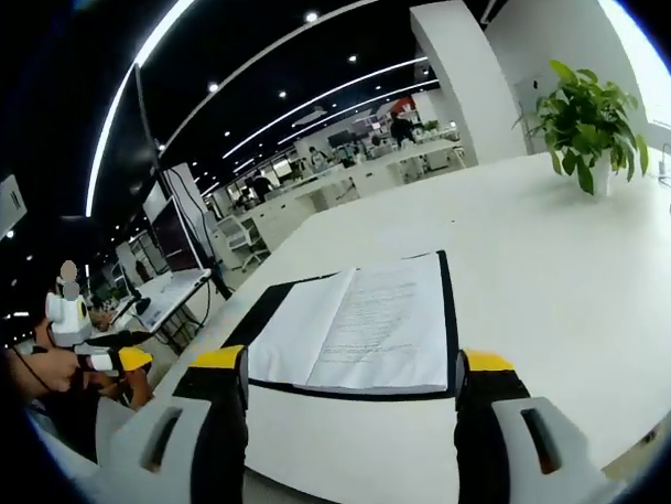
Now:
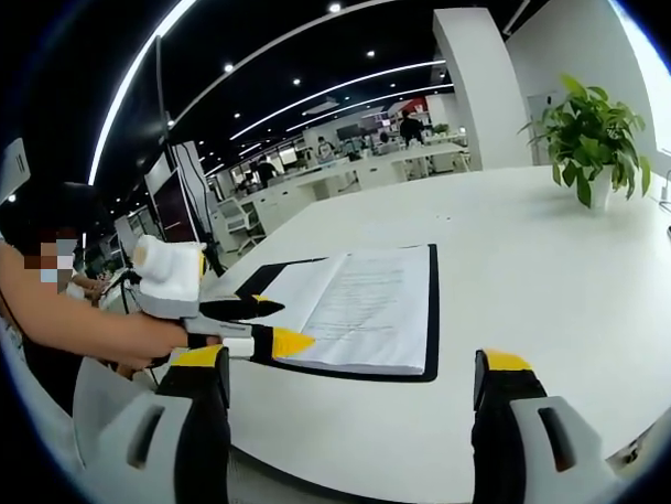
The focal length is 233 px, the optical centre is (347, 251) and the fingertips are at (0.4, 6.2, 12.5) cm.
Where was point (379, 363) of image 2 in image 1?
[402, 384]
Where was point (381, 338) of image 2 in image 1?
[401, 357]
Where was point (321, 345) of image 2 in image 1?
[340, 369]
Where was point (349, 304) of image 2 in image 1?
[364, 324]
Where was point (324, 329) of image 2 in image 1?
[341, 352]
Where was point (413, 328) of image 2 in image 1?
[433, 344]
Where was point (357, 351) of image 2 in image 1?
[378, 373]
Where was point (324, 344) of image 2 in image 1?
[343, 368]
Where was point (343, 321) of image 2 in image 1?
[360, 342]
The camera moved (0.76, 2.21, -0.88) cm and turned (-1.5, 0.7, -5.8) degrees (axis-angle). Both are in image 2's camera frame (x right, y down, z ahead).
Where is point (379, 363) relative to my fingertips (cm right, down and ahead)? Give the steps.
Same point in image 1: (402, 384)
Lens distortion: too large to triangulate
Estimated depth ≈ 24.4 cm
Right of the camera ≈ 3.7 cm
Down from the camera ≈ 12.8 cm
Offset = (right, down, depth) − fingertips = (3.7, 12.8, 24.4) − (0.4, 6.2, 12.5) = (3.3, 6.6, 11.9) cm
If I closed now, would that point be between the fingertips? no
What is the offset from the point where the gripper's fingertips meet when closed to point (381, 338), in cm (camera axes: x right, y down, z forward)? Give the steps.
Same point in image 1: (401, 357)
Lens distortion: too large to triangulate
Estimated depth ≈ 27.9 cm
Right of the camera ≈ 4.3 cm
Down from the camera ≈ 10.9 cm
Offset = (right, down, depth) − fingertips = (4.3, 10.9, 27.9) − (0.4, 6.2, 12.5) = (3.9, 4.7, 15.4) cm
If I closed now, would that point be between the fingertips? no
